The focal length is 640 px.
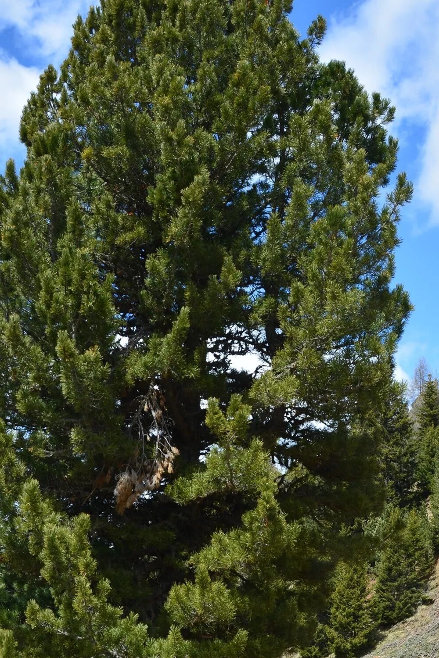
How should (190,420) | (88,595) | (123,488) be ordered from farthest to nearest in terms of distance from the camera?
(190,420) → (123,488) → (88,595)

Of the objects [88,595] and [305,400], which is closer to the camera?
[88,595]

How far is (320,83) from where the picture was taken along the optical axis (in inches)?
443

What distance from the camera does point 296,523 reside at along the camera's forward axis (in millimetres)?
8371

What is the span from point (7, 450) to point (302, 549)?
13.3ft

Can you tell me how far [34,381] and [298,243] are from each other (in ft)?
13.6

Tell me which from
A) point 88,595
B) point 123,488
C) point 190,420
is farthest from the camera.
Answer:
point 190,420

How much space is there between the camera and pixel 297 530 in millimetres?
7669

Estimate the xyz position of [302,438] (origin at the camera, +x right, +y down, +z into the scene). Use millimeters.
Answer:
(1268, 1686, 9694)

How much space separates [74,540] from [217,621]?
199 cm

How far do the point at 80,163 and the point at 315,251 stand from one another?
14.1 ft

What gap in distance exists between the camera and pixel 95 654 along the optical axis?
22.5 ft

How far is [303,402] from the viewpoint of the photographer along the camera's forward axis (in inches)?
351

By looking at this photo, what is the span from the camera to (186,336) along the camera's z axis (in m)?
8.88

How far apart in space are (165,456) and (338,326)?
286 centimetres

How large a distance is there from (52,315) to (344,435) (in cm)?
462

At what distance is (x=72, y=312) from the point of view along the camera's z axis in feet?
26.2

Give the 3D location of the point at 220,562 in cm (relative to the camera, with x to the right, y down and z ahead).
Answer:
(1, 275, 731)

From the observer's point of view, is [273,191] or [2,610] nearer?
[2,610]

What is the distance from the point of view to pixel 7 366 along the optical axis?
8.45 metres

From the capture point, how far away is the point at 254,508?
330 inches

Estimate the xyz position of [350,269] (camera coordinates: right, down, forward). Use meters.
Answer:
(1.71, -0.76, 8.50)

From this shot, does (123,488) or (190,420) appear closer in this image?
(123,488)
